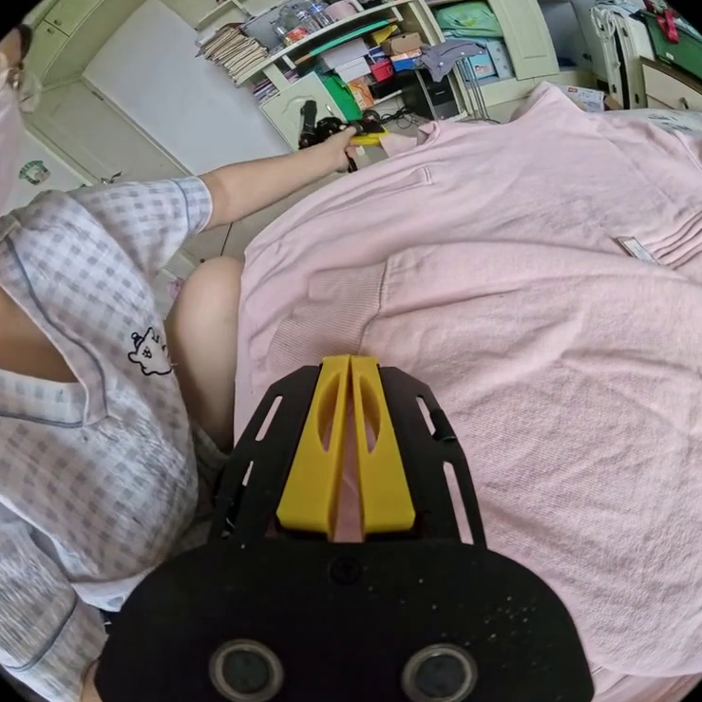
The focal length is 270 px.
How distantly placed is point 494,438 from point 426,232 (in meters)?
0.179

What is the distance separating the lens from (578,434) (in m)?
0.105

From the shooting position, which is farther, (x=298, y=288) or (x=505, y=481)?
(x=298, y=288)

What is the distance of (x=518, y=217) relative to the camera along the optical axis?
186mm

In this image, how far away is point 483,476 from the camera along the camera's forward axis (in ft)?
0.389

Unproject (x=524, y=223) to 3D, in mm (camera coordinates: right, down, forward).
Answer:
(142, -105, 179)

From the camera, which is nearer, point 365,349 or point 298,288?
point 365,349

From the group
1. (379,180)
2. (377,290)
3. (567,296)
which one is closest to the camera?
(567,296)

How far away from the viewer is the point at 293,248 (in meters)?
0.293

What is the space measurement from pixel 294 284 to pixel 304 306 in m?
0.048

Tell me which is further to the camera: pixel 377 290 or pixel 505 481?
pixel 377 290

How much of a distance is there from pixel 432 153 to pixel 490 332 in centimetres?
27.5

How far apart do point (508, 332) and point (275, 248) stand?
27.5cm

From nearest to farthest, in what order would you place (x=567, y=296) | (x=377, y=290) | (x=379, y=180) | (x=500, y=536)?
(x=500, y=536) → (x=567, y=296) → (x=377, y=290) → (x=379, y=180)

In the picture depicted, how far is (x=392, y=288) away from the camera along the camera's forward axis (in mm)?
189

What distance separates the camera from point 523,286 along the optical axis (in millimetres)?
152

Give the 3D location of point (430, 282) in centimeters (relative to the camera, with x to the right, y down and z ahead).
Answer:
(5.6, -4.8, 17.9)

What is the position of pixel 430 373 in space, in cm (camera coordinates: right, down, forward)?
(4.8, 1.3, 15.6)

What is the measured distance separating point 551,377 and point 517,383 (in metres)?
0.021

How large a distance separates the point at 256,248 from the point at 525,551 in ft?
1.419

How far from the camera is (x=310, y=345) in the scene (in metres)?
0.204

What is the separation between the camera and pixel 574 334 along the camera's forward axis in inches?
5.00

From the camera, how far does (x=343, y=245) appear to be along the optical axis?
0.251 metres
